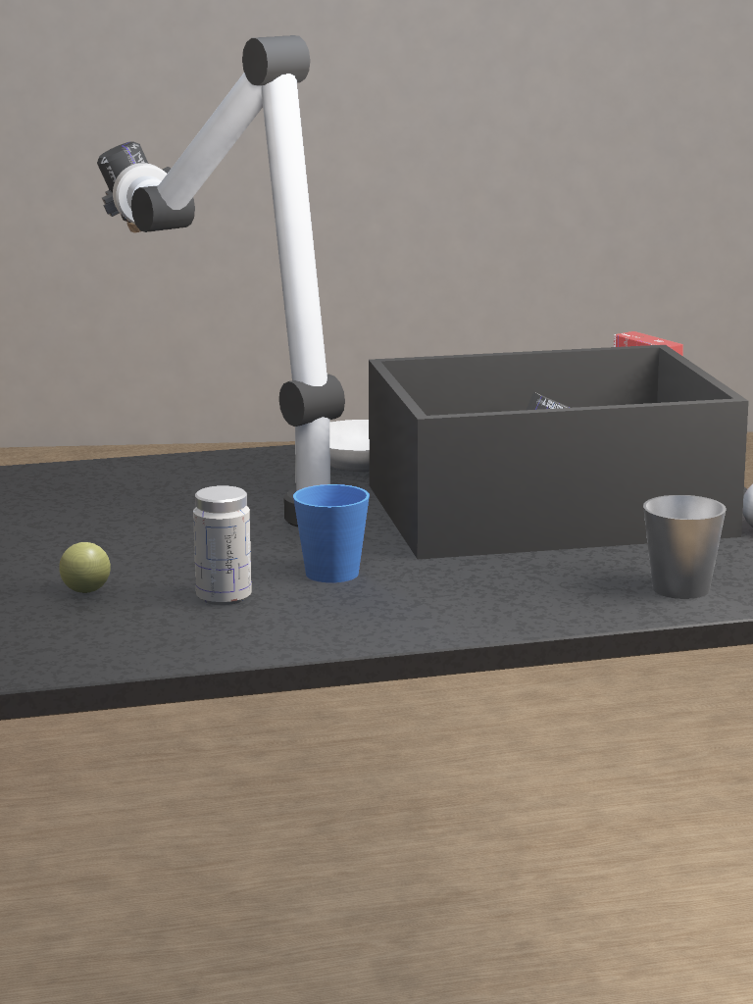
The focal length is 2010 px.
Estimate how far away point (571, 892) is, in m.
3.141
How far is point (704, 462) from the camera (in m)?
2.385
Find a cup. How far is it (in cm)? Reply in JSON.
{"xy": [682, 543], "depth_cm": 219.1}
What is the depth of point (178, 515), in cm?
251.6
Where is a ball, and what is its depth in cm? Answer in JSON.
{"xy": [84, 567], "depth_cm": 221.5}
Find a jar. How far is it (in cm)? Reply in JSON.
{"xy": [222, 545], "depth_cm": 218.1}
